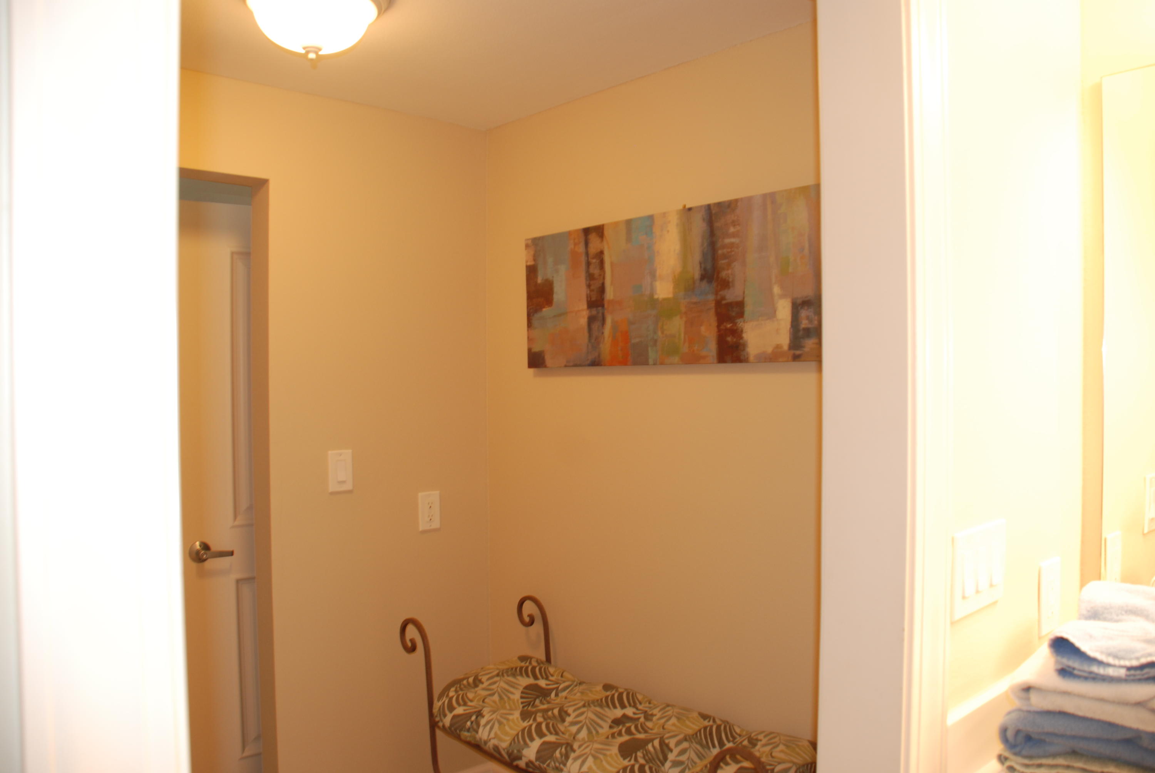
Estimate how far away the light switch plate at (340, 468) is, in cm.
255.3
